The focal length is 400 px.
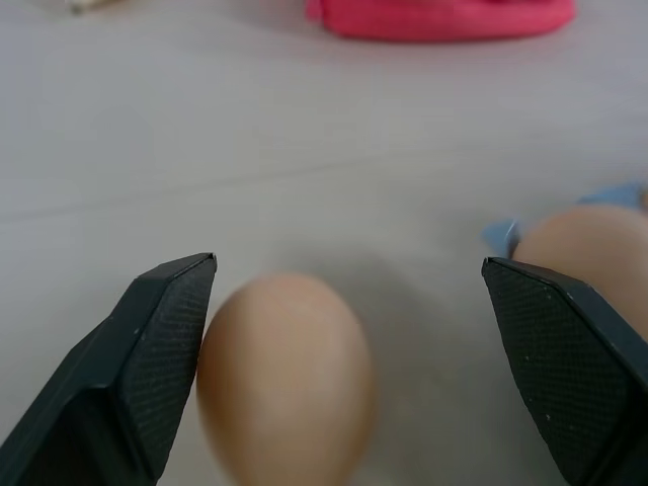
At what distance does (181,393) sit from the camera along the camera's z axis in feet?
0.254

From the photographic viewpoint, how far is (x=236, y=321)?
0.080 meters

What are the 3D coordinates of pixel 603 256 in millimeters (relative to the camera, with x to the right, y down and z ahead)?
(64, 3, 90)

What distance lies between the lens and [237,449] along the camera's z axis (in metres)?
0.070

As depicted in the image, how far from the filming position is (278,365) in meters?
0.074

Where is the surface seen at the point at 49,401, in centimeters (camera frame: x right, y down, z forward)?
(-3.9, 2.2, 5.5)

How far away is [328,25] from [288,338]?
0.253 m

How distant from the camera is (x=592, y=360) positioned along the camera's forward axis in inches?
2.43

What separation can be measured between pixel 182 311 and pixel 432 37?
0.243m

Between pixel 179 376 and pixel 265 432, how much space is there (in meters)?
0.020

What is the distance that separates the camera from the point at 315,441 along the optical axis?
0.074m

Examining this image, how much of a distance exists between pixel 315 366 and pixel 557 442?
0.045 m

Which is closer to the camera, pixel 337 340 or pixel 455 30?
pixel 337 340

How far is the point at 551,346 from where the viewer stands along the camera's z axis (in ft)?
0.235

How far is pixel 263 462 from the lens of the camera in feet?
0.231

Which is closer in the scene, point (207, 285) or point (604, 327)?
point (604, 327)

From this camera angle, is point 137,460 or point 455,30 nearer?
point 137,460

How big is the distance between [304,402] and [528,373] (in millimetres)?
44

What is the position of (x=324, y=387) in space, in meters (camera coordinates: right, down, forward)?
(0.000, 0.028, 0.077)

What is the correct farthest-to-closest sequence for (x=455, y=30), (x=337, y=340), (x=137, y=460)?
(x=455, y=30)
(x=337, y=340)
(x=137, y=460)

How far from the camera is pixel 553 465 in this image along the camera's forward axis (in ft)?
0.259

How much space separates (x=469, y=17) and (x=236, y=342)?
0.253 metres

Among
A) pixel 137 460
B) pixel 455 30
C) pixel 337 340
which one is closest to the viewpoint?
pixel 137 460
